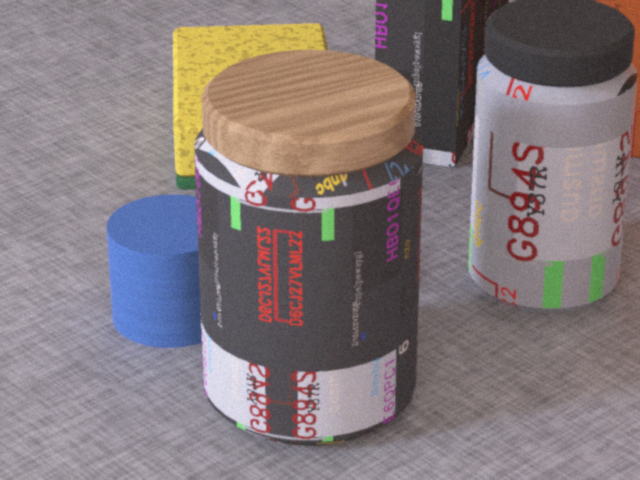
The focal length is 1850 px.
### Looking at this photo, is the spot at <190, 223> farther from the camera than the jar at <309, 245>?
Yes

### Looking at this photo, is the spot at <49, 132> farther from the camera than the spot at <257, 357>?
Yes

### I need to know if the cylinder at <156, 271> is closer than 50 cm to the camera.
No

